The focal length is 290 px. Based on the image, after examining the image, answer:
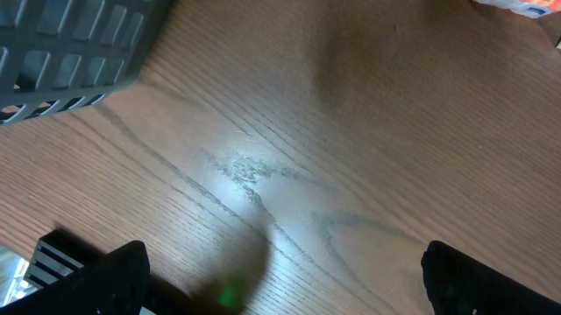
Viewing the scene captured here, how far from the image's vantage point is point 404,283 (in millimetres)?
276

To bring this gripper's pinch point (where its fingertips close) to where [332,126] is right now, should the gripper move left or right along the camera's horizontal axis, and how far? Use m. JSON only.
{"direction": "right", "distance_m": 0.045}

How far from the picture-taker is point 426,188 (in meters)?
0.252

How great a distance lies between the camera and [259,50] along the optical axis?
24.2 centimetres

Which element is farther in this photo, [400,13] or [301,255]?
[301,255]

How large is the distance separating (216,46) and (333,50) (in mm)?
100

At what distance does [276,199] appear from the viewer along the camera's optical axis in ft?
0.890

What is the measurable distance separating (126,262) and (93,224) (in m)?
0.272

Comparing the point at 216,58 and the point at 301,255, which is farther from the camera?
the point at 301,255

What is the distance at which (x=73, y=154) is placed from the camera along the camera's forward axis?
28.6cm

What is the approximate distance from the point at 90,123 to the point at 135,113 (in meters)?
0.050

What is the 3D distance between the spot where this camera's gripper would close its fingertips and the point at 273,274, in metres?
0.213

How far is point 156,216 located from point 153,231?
0.058 feet

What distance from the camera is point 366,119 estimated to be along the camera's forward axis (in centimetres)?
24.5

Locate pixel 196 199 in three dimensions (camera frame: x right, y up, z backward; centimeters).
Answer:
(-8.5, -4.1, -28.1)

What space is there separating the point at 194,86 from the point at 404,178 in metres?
0.205

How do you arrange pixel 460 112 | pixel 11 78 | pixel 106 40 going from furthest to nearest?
pixel 460 112
pixel 106 40
pixel 11 78

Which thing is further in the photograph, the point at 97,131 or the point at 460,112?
the point at 97,131

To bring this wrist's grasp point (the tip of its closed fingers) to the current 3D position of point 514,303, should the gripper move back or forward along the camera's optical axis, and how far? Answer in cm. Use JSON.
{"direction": "back", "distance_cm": 3.6}

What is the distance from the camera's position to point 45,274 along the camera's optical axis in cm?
30.3

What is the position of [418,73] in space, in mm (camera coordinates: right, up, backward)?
(111, 69, -232)

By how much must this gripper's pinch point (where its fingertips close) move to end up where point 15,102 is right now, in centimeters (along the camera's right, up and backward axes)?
(-13.7, 6.2, -5.0)

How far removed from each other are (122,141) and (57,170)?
8.4cm

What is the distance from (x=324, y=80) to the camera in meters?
0.241

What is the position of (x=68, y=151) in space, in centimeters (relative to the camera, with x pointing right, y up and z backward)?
(-21.7, 0.6, -28.5)

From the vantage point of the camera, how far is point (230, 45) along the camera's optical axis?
244 mm

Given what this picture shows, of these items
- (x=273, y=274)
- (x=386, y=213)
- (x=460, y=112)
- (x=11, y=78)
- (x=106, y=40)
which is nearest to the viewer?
(x=11, y=78)
